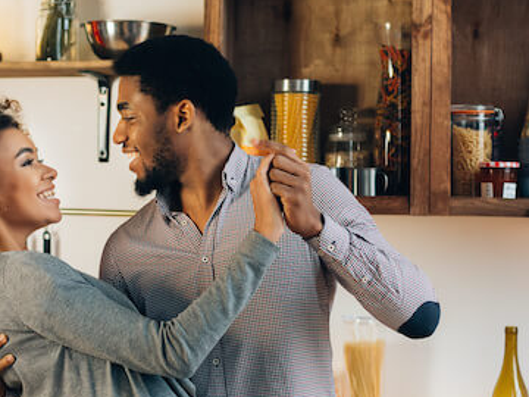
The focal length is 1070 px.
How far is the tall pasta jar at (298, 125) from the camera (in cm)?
252.9
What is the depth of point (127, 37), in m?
2.646
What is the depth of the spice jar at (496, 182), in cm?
236.5
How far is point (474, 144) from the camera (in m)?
2.436
